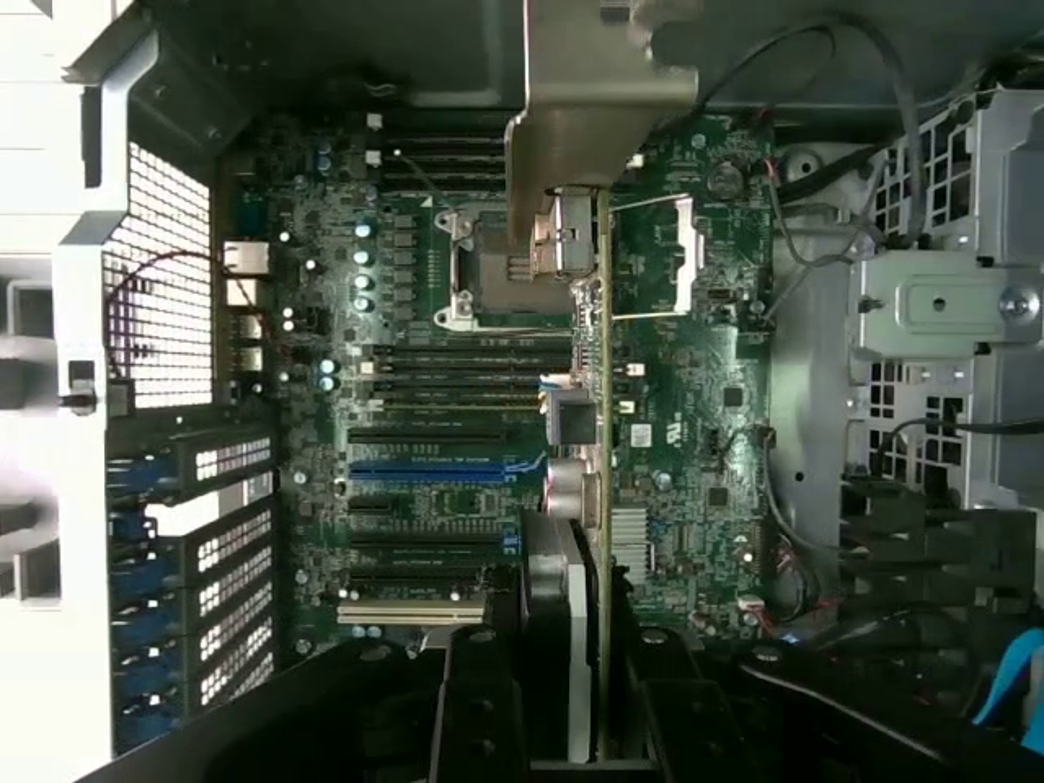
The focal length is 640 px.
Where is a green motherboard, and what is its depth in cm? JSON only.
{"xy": [418, 452], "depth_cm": 37.1}
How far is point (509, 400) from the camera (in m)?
0.370
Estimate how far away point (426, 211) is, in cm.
36.8
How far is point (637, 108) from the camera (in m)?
0.092
